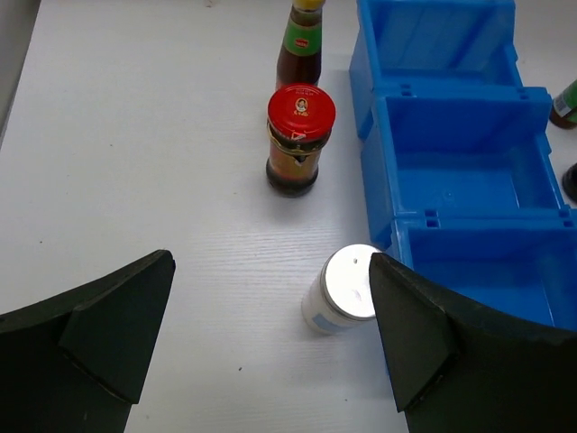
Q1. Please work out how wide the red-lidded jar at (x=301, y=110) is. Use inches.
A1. 2.2

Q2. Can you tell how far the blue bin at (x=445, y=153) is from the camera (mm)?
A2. 486

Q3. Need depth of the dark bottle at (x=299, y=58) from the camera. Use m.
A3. 0.379

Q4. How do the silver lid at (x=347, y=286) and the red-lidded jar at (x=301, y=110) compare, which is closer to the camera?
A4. silver lid

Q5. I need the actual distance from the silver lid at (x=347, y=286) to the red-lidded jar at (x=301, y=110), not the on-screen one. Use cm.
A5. 17.3

